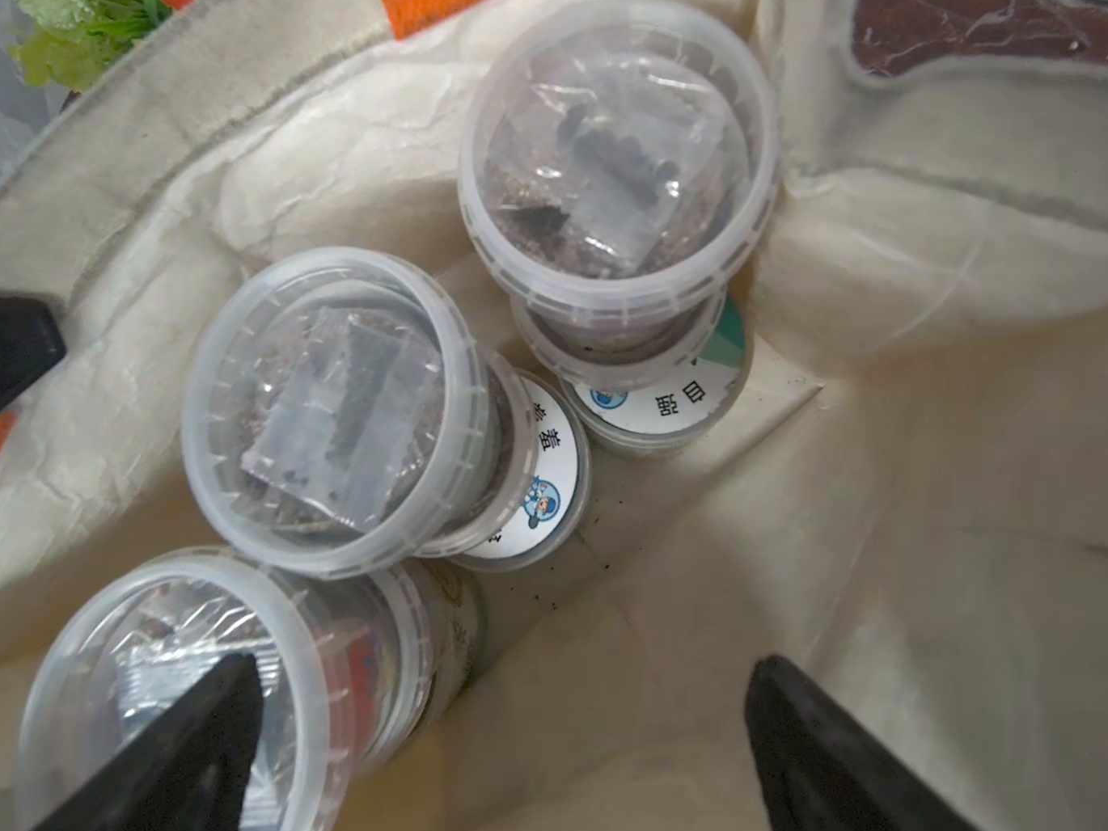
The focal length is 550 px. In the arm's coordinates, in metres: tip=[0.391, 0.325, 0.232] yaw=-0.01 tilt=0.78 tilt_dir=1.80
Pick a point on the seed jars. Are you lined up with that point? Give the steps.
Seed jars: at (336, 409)
Going straight down, the gripper lands at: (587, 587)
Gap right in the image ~ -0.040 m
Gap up in the image ~ 0.049 m
Image right, in the arm's axes = (cos(yaw), sin(yaw)) = (cos(-0.01), sin(-0.01)) = (1.000, -0.010)
Image up, in the arm's axes = (-sin(yaw), cos(yaw)) = (0.010, 1.000)
Move = gap right * image right + gap up * image up = -0.040 * (1.000, -0.010) + 0.049 * (0.010, 1.000) = (-0.040, 0.049) m
Target = tip + move = (0.391, 0.325) + (-0.040, 0.049) = (0.351, 0.374) m
Length of the move = sqrt((-0.040)**2 + 0.049**2) = 0.063 m
Lined up (within 0.02 m)? 0.063 >= 0.02, so no
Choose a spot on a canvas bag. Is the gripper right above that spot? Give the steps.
Canvas bag: at (159, 216)
Going straight down, the gripper lands at: (587, 587)
Gap right in the image ~ -0.096 m
Gap up in the image ~ 0.099 m
Image right, in the arm's axes = (cos(yaw), sin(yaw)) = (cos(-0.01), sin(-0.01)) = (1.000, -0.010)
Image up, in the arm's axes = (-sin(yaw), cos(yaw)) = (0.010, 1.000)
Move = gap right * image right + gap up * image up = -0.096 * (1.000, -0.010) + 0.099 * (0.010, 1.000) = (-0.095, 0.100) m
Target = tip + move = (0.391, 0.325) + (-0.095, 0.100) = (0.296, 0.425) m
Length of the move = sqrt((-0.095)**2 + 0.100**2) = 0.138 m
Lined up (within 0.02 m)? 0.138 >= 0.02, so no
